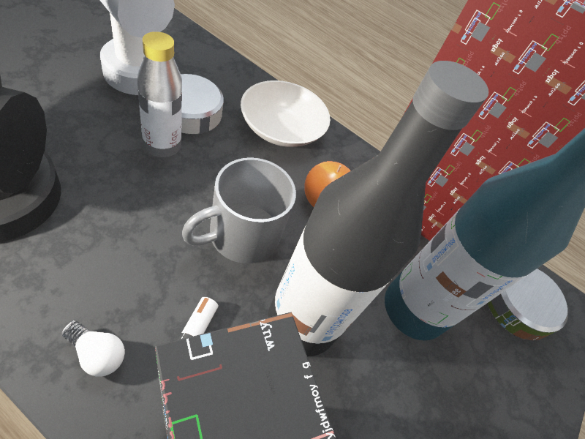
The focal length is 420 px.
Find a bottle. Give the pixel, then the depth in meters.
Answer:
[374, 213], 0.249 meters

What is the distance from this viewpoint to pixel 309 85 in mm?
1779

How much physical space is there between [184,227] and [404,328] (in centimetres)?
25.1

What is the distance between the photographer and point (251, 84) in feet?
2.081

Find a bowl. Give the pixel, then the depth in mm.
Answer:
(284, 113), 607 mm

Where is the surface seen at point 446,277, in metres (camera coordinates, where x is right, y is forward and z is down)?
(0.135, 0.368, 0.051)

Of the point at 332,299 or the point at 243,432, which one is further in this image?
the point at 332,299

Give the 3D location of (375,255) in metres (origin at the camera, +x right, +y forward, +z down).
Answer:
(0.052, 0.262, 0.023)

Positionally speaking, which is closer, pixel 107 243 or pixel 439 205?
pixel 107 243

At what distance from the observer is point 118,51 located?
0.538 m

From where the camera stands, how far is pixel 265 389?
19.9 centimetres

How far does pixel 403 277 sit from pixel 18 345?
362 millimetres

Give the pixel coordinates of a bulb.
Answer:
[95,349]

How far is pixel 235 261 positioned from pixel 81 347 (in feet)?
0.550

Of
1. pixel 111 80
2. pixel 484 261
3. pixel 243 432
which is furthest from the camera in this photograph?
pixel 111 80

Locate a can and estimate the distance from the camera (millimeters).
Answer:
(531,307), 468 millimeters

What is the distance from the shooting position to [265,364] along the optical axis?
20.5 cm

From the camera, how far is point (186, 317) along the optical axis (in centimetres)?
41.1

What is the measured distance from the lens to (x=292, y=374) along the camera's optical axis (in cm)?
20.6

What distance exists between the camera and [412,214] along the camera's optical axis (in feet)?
0.825

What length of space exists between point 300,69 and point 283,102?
4.309 feet
